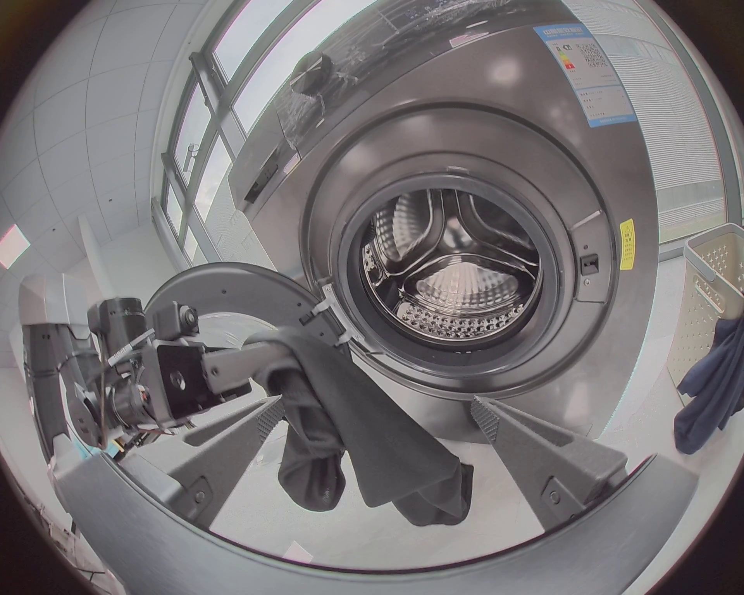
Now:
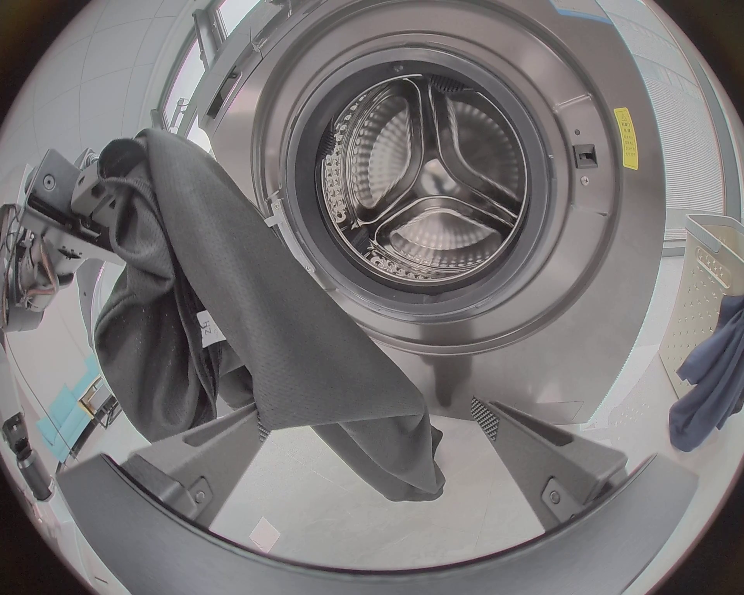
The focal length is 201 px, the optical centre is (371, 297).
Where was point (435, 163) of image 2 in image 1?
[454, 221]
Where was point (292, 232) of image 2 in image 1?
[345, 312]
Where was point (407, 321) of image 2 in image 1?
[442, 376]
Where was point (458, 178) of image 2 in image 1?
[476, 236]
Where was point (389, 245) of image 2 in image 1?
[416, 292]
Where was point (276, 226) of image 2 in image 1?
[329, 308]
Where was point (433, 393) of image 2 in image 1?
[464, 422]
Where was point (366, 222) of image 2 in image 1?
[393, 273]
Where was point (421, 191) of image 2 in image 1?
[443, 246]
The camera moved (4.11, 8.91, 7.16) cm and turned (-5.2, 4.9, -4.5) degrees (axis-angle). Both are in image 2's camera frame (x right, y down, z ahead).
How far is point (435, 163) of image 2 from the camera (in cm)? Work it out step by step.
Match in image 1: (454, 221)
Lens distortion: too large to triangulate
Estimated depth ≈ 38.4 cm
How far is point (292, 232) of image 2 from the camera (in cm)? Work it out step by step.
Match in image 1: (345, 312)
Lens distortion: small
Without the rotation = (345, 312) rotated by (5.2, -4.9, 4.5) degrees = (327, 291)
Shift in y = 291 - 232 = 59 px
Pixels from centre = 291 - 297 = -6 px
Depth = (focal length · move down - pixels from centre · move ahead) / shift = (201 · 8.91 - (-6) · 7.16) / 59 = (1790.91 - (-42.96)) / 59 = 1833.87 / 59 = 31.1 cm
